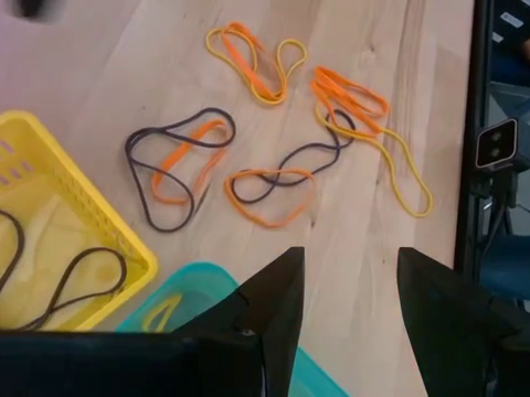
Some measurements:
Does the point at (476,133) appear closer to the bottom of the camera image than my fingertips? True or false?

false

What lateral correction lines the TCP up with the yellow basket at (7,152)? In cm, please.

left by 17.5 centimetres

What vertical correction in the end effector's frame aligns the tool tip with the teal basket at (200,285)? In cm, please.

down by 7.0 centimetres

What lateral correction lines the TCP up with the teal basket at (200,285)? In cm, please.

left by 7.8 centimetres

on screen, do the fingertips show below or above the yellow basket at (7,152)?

below

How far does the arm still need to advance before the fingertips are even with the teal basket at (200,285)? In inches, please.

about 3.8 inches

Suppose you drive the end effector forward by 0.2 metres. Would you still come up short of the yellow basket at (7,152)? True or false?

false

